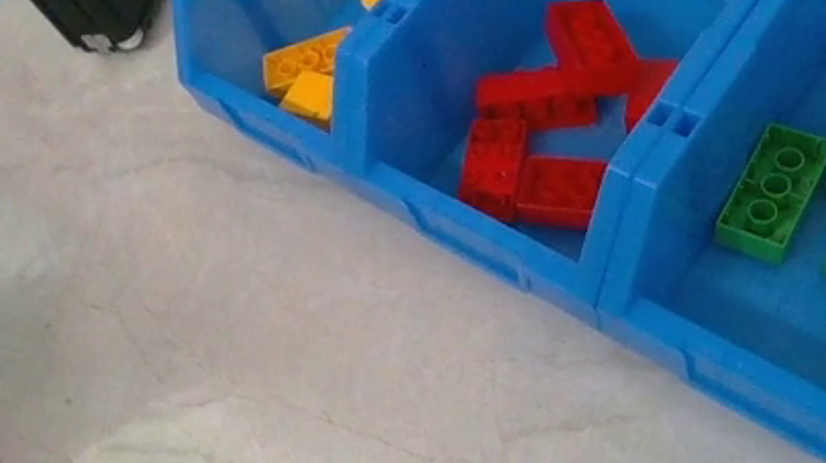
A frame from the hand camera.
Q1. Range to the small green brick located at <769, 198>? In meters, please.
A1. around 0.383 meters

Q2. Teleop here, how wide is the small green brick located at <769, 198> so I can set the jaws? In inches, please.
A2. around 1.3 inches

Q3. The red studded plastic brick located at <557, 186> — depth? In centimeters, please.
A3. around 43.0 centimeters

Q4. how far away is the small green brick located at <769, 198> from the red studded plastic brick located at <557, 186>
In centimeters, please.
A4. around 10.3 centimeters

